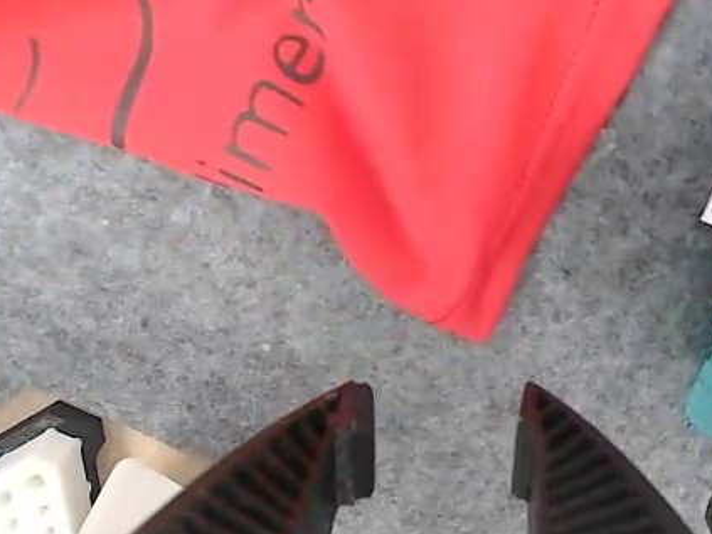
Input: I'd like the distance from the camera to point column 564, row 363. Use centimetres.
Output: The depth is 21.7 centimetres.
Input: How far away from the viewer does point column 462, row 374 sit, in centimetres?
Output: It's 21.9 centimetres away.
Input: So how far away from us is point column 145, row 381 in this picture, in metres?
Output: Somewhere near 0.220 metres.
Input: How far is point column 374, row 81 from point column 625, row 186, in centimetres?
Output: Just about 7.2 centimetres.
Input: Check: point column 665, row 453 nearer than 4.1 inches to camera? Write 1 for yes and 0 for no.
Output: 0
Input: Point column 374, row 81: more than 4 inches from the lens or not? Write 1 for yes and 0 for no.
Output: 1
